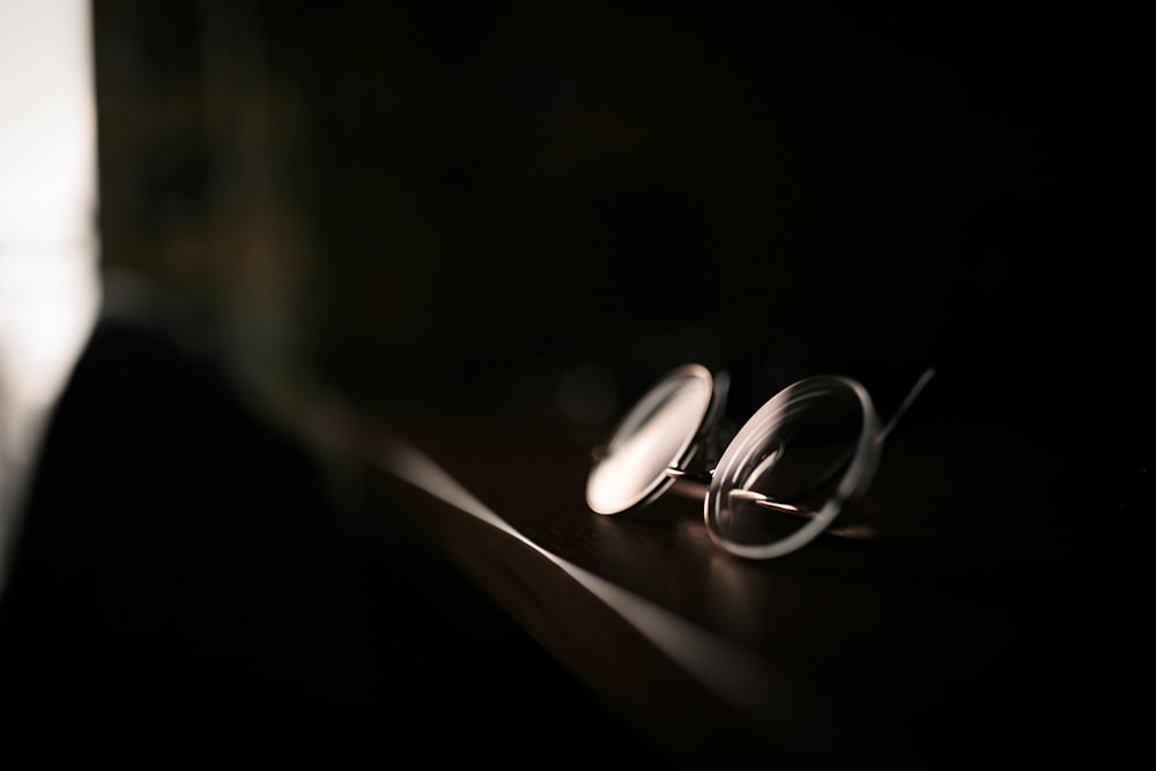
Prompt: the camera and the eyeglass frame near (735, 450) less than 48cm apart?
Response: yes

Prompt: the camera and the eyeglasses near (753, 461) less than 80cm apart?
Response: yes

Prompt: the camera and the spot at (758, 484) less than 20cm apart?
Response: no

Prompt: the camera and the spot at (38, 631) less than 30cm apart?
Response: no

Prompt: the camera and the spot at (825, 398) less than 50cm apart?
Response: yes

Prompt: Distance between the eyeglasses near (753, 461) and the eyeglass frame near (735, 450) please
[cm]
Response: roughly 0.7cm

